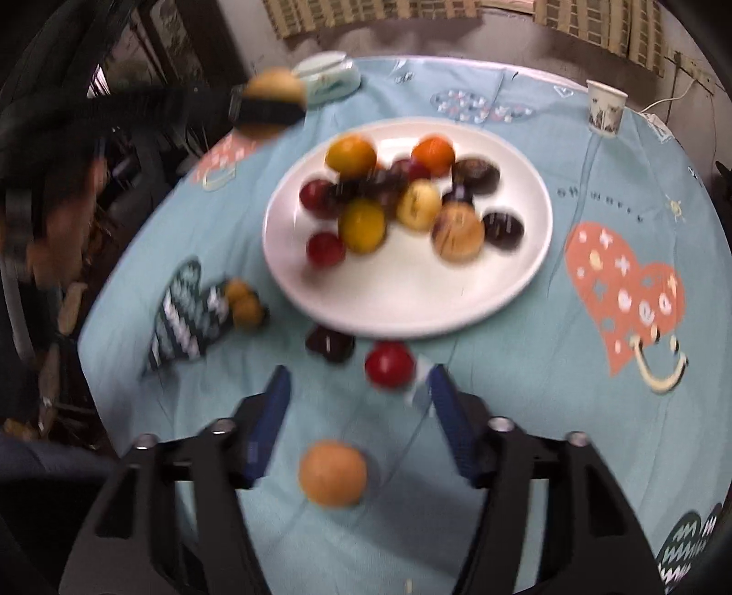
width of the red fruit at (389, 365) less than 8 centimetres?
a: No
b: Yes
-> b
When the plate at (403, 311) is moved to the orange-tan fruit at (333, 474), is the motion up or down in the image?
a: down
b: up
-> a
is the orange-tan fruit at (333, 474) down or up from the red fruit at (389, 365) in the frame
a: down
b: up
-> a
